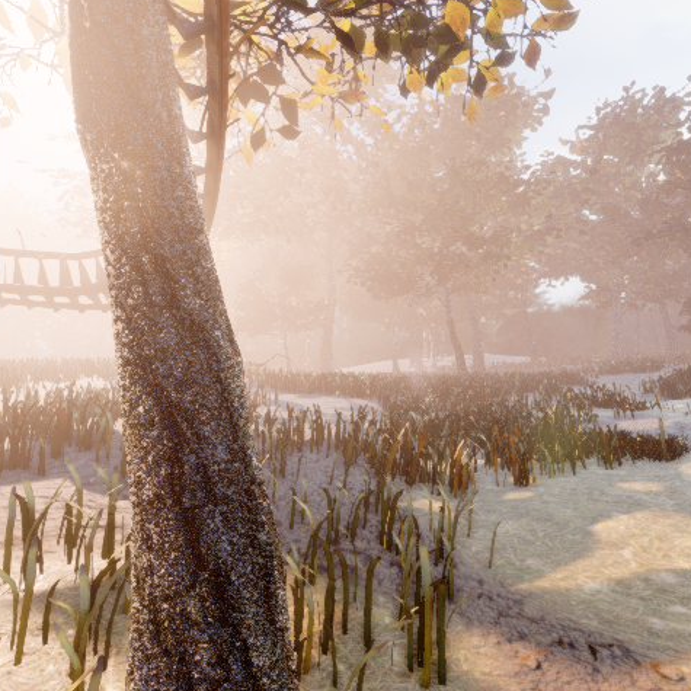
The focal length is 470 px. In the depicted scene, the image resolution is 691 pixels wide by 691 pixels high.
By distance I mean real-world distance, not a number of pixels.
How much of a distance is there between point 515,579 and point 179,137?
6.24m

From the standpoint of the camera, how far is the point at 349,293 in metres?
71.3

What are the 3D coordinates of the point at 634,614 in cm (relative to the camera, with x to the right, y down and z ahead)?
(310, 287, 527)

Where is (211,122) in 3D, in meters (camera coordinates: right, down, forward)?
(-1.85, -3.08, 6.20)

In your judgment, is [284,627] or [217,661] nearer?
[217,661]

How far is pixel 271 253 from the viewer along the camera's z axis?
48.5m

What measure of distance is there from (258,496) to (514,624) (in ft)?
13.2

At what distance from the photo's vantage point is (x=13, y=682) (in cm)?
373

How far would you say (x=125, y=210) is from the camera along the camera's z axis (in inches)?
94.7

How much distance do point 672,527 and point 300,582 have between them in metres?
6.34

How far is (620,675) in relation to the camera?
4282mm

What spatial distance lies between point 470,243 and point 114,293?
134 ft

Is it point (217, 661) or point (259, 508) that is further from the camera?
point (259, 508)

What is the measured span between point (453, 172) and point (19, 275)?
38.6 metres

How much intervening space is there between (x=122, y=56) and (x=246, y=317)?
150 ft

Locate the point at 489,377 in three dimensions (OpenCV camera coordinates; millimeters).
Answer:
(12117, 2564, 39954)

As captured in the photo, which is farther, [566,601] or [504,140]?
[504,140]

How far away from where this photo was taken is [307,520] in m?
7.42

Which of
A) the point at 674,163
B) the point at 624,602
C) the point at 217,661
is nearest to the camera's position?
the point at 217,661

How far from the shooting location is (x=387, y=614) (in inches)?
199

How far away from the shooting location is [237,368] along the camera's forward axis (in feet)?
8.40

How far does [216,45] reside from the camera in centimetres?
476

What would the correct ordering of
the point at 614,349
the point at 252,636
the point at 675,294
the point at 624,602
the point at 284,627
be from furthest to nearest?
1. the point at 614,349
2. the point at 675,294
3. the point at 624,602
4. the point at 284,627
5. the point at 252,636
